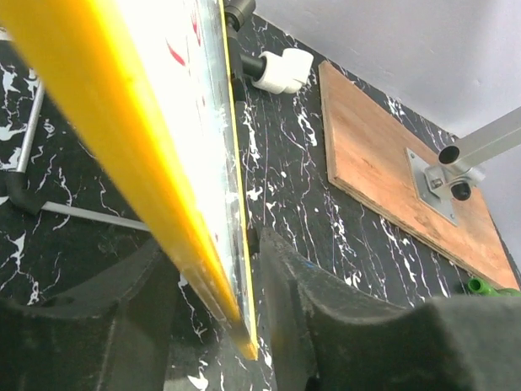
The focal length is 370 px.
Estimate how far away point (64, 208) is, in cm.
21.0
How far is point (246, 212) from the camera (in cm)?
30.0
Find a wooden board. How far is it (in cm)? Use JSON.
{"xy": [369, 140], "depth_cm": 48.9}
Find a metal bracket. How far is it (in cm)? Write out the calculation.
Pixel: (441, 205)
Endpoints: (406, 153), (449, 222)
Size in the image = √((449 − 406)² + (222 − 153)²) = 81 px
Real size ≈ 11.7 cm
Depth = focal length × real size ÷ size in the image = 370 × 11.7 ÷ 81 = 53.4 cm
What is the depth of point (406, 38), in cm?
57.0
